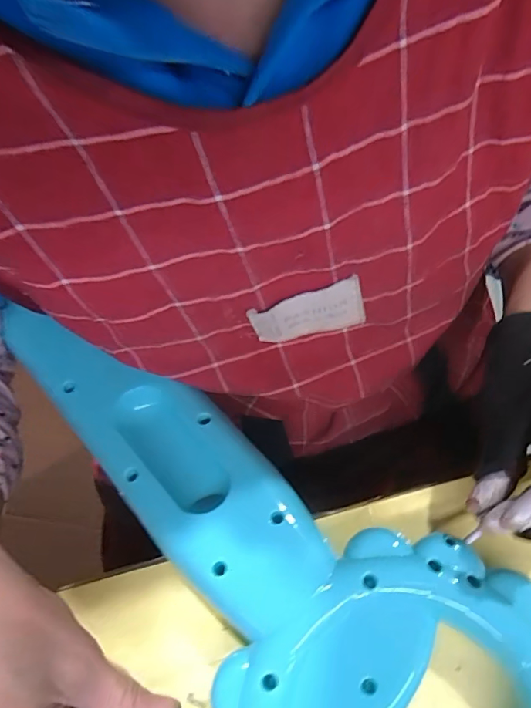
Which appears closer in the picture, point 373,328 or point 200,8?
point 200,8

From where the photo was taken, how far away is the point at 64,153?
19.9cm

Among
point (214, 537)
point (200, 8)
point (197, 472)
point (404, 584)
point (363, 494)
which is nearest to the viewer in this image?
point (200, 8)

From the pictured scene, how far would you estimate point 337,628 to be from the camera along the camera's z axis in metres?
0.22

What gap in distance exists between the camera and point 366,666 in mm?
213

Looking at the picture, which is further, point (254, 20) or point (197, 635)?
point (197, 635)

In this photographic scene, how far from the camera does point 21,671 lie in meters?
0.19

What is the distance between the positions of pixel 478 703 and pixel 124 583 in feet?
0.69

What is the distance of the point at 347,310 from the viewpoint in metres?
0.28

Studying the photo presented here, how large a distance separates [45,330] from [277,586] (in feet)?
0.71

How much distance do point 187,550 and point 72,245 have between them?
0.527ft

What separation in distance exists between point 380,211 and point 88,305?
0.15 metres

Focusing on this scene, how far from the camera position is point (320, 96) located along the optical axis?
191mm

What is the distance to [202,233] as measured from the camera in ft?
0.74

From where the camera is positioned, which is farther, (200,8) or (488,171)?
(488,171)

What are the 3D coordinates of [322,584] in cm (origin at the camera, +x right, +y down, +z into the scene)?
(3.1, 12.2, 23.5)

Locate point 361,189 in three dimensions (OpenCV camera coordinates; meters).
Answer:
(0.046, -0.074, 0.225)

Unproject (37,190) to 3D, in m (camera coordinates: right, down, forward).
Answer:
(-0.087, -0.062, 0.210)

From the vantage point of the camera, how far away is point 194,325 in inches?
11.00

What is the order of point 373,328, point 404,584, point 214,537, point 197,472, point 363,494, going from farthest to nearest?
point 363,494
point 373,328
point 197,472
point 214,537
point 404,584

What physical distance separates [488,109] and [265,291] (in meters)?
0.14

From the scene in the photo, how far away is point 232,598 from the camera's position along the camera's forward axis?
0.24m

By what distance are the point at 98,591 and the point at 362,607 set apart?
157 mm
